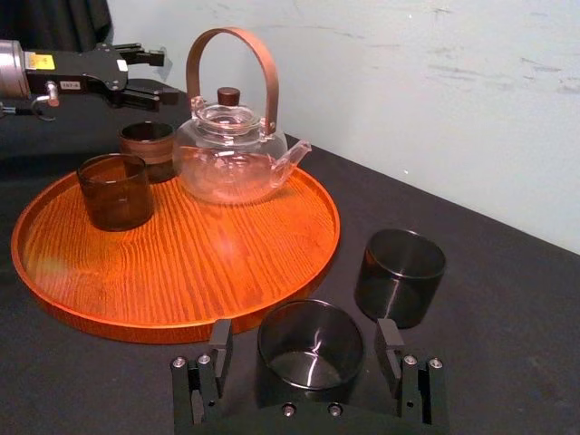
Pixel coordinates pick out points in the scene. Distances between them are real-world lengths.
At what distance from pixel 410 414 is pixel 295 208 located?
321 mm

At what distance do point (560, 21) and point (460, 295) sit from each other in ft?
0.985

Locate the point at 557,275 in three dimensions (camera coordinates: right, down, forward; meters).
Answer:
(0.285, 0.057, 0.379)

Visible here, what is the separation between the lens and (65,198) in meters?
0.419

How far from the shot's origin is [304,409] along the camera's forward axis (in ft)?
0.401

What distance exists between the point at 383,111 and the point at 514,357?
367mm

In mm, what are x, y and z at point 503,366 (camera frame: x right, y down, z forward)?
(168, 114, 281)

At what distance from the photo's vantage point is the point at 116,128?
0.616m

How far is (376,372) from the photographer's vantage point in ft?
0.881

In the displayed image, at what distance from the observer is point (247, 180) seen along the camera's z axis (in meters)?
0.411

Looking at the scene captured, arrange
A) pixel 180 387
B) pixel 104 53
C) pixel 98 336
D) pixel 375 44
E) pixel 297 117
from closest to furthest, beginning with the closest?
pixel 180 387
pixel 98 336
pixel 104 53
pixel 375 44
pixel 297 117

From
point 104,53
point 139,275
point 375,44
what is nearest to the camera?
point 139,275

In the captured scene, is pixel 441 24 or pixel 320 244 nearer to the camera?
pixel 320 244

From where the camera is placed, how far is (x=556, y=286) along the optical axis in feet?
1.193

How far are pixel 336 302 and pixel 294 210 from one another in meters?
0.144

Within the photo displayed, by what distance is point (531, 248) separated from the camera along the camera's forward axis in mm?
416

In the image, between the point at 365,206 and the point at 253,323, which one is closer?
the point at 253,323

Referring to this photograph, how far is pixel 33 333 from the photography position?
0.270 m

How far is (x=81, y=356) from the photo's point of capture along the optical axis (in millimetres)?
259

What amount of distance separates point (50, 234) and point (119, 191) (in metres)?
0.090

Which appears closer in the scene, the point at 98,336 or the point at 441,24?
the point at 98,336

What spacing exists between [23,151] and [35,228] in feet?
0.743

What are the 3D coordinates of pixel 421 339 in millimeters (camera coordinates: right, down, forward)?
(109, 98, 298)
